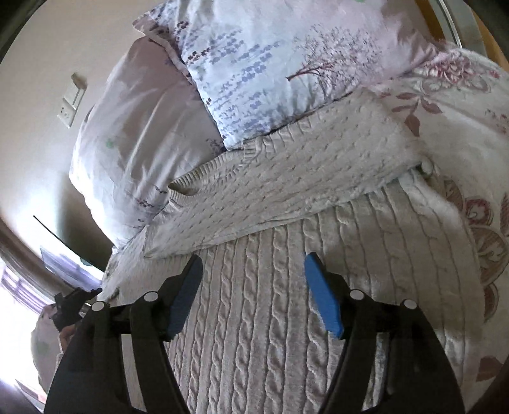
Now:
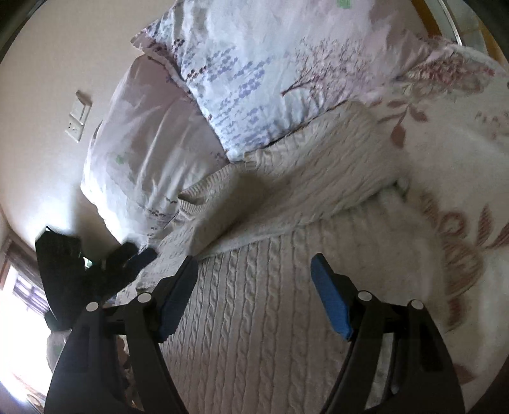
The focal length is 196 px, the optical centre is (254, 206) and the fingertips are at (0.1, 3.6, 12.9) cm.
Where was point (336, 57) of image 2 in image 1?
[347, 45]
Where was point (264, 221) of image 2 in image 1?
[267, 209]
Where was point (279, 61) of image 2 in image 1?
[288, 45]
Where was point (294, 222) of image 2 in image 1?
[303, 209]
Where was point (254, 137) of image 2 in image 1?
[255, 123]
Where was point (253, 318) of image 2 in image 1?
[254, 321]
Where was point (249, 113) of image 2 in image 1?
[251, 97]
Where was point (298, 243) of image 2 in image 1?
[309, 233]
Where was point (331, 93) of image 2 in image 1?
[339, 82]
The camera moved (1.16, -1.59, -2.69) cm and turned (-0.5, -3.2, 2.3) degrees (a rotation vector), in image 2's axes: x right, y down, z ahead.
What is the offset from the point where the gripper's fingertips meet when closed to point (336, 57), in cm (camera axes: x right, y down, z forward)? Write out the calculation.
In image 1: (347, 45)
Lens distortion: too large to triangulate
Depth by eye ≈ 18.1 cm
Right of the camera ≈ 10.6 cm
Down from the camera ≈ -19.3 cm
From the fingertips = (right, down, depth) - fingertips = (10.6, -19.3, 18.1) - (0.1, 3.6, 12.9) = (10.5, -22.9, 5.2) cm
Between the fingers? no
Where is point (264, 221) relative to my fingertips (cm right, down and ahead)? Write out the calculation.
In image 1: (267, 209)
Lens distortion: small
Without the rotation = (267, 209) rotated by (0.5, 3.2, -2.3) degrees = (278, 207)
Disparity in x = 278 - 264 = 14 px
Pixels from centre = 278 - 254 = 24 px
Depth = (focal length × move right - pixels from centre × move ahead) / disparity = (196 × 1.16 - 24 × (-2.69)) / 14 = (227.36 - (-64.56)) / 14 = 291.92 / 14 = 20.9 cm
Right of the camera = (x - centre x) × depth / focal length = (264 - 254) × 20.9 / 196 = 1.1 cm
Down from the camera = (y - centre y) × depth / focal length = (221 - 206) × 20.9 / 196 = 1.6 cm
From the fingertips = (right, down, depth) - fingertips = (1.1, 1.6, 20.9) - (0.1, 3.6, 12.9) = (1.0, -2.0, 8.0) cm
Between the fingers? no
